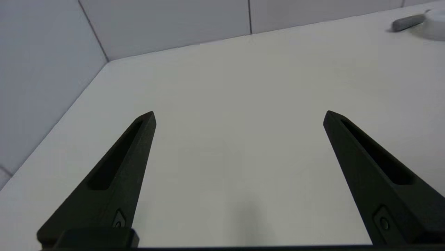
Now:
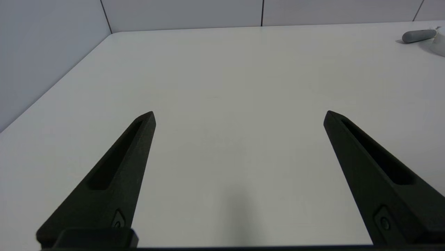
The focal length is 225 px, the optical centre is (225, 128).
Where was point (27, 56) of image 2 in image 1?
[32, 95]
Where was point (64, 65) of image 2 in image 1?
[67, 97]
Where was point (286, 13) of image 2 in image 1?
[274, 18]
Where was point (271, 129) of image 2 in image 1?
[272, 136]
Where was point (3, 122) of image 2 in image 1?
[16, 161]
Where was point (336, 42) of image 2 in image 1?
[327, 39]
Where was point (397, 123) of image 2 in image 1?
[396, 114]
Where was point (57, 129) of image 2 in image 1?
[67, 162]
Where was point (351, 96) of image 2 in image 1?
[347, 92]
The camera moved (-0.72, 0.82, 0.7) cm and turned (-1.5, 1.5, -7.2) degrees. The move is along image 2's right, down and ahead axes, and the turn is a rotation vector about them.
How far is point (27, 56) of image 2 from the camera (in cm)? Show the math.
Same point in image 1: (32, 95)
Lens distortion: small
Corrected for the turn = (32, 95) rotated by (1.5, -1.5, 7.2) degrees = (27, 63)
Disparity in y = 63 - 56 = 7 px, too small to triangulate
Depth ≈ 34.3 cm
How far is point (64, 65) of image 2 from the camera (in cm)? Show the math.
Same point in image 1: (67, 97)
Lens distortion: small
Corrected for the turn = (67, 97) rotated by (1.5, -1.5, 7.2) degrees = (63, 70)
Disparity in y = 70 - 65 = 5 px, too small to triangulate
Depth ≈ 42.0 cm
